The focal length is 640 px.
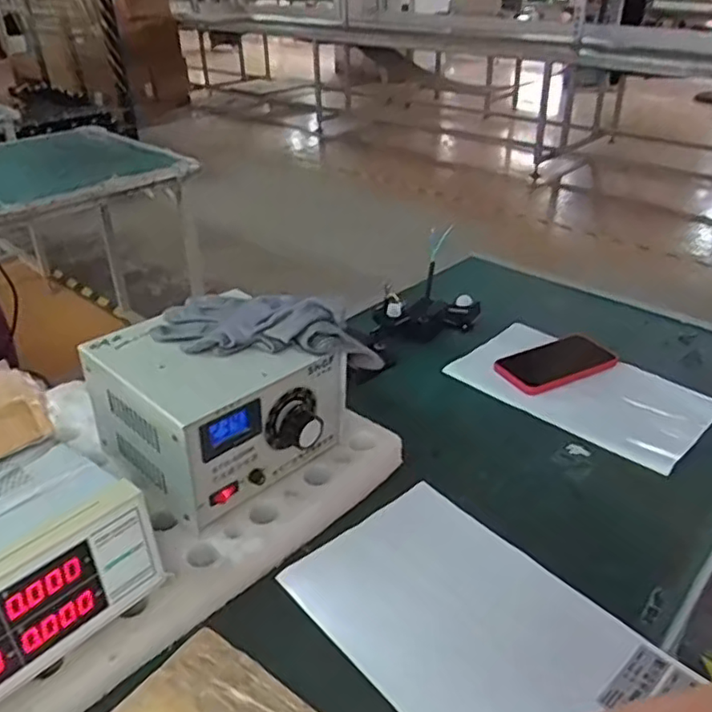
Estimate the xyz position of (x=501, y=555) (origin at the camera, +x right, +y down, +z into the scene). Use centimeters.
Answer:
(13.8, 18.9, 61.1)

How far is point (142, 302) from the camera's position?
8.959 ft

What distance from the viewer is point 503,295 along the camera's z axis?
115.3cm

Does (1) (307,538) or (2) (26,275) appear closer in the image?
(1) (307,538)

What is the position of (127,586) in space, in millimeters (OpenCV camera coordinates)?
(-165, 167, 465)

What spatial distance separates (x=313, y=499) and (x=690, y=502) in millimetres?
399

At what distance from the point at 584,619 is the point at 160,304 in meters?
2.481

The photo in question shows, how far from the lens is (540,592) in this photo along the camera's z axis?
0.574m

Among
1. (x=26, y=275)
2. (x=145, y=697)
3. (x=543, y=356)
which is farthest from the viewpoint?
(x=26, y=275)

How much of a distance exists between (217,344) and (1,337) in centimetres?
59.8

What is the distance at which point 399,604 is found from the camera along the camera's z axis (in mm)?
562

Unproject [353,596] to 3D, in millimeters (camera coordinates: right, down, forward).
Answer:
(-2, 212, 568)

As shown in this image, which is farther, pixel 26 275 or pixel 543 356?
pixel 26 275

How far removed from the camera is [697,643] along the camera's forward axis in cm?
137.3

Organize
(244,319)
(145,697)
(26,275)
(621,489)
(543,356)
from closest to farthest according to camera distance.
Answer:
(145,697) < (244,319) < (621,489) < (543,356) < (26,275)

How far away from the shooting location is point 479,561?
23.82 inches

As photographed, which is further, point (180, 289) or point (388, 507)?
point (180, 289)

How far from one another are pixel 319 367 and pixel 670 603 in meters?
0.379

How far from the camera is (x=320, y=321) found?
0.609m

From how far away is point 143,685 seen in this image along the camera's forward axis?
48.0cm

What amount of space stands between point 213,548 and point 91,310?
2.097 meters

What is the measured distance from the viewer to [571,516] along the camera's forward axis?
2.144ft

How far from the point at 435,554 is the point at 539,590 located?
97 mm
